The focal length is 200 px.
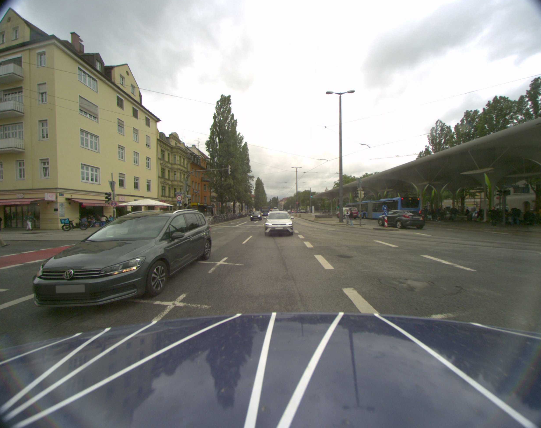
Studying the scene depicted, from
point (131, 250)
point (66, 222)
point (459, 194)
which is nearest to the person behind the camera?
point (131, 250)

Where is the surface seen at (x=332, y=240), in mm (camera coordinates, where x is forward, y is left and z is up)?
(10872, -3433, -1480)

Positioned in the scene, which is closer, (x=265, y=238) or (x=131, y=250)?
(x=131, y=250)

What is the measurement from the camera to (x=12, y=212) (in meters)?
21.1

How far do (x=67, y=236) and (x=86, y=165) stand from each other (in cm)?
1089

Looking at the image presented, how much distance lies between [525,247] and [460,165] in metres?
18.7

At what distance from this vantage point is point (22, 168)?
2020cm

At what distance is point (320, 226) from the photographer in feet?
68.9

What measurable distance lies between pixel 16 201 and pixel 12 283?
73.0ft

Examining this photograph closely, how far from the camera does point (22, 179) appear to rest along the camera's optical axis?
2020cm

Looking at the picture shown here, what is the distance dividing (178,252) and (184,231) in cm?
67

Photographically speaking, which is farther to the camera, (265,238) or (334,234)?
(334,234)

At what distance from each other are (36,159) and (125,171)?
8.39 m

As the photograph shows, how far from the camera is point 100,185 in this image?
2367 cm

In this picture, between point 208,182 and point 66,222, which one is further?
point 208,182

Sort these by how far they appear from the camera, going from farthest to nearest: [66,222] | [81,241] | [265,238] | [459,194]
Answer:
[459,194] → [66,222] → [81,241] → [265,238]

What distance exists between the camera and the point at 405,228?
582 inches

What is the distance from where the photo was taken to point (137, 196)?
2833 cm

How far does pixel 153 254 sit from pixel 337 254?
6.30 meters

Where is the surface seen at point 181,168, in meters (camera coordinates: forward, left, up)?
(40.86, 18.15, 9.32)

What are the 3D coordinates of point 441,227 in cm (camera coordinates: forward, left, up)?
(1888, -1661, -134)

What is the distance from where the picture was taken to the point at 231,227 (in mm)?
22185

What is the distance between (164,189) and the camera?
37.4m
